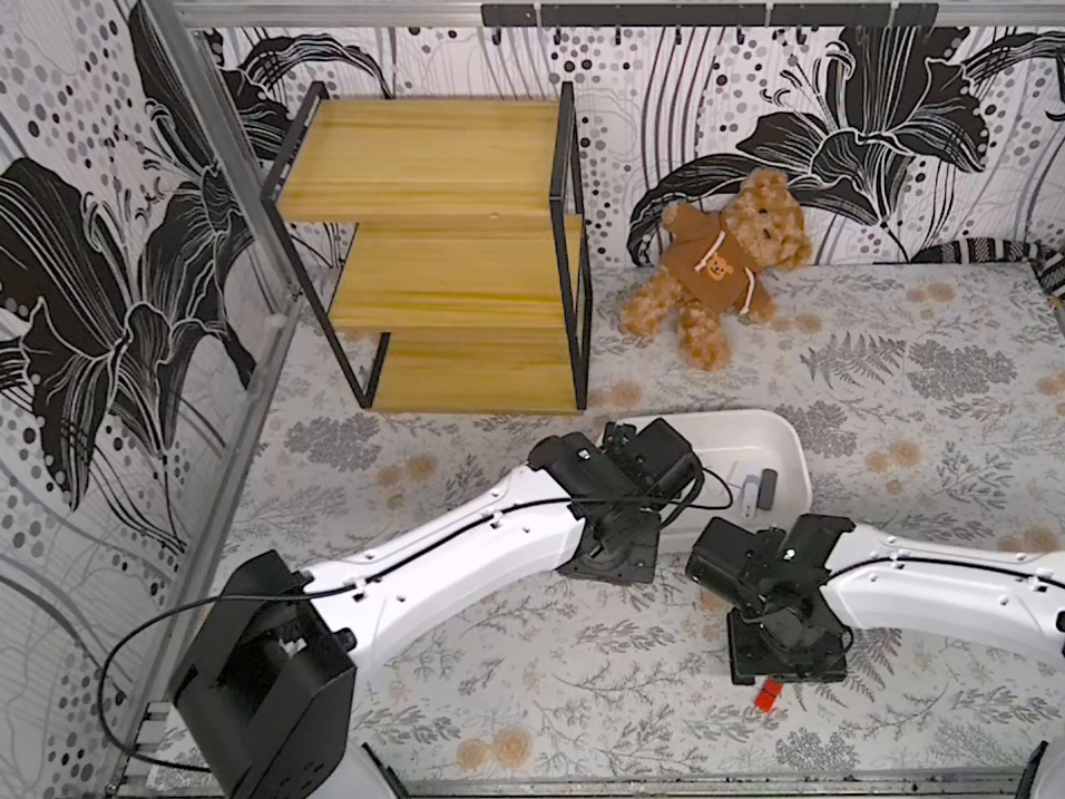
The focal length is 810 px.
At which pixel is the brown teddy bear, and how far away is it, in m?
(717, 262), 1.120 m
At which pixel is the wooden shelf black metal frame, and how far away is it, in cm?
(448, 265), 101.5 cm
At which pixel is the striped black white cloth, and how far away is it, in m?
(1054, 268), 1.233 m
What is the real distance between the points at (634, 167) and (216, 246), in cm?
56.9
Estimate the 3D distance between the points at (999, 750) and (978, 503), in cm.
28.2
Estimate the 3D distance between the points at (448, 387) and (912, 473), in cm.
60.5
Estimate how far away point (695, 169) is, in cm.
114.3
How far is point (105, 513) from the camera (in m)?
0.86
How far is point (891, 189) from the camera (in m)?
1.18
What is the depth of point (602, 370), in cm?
112.1
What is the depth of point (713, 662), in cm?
86.9
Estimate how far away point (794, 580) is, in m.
0.61
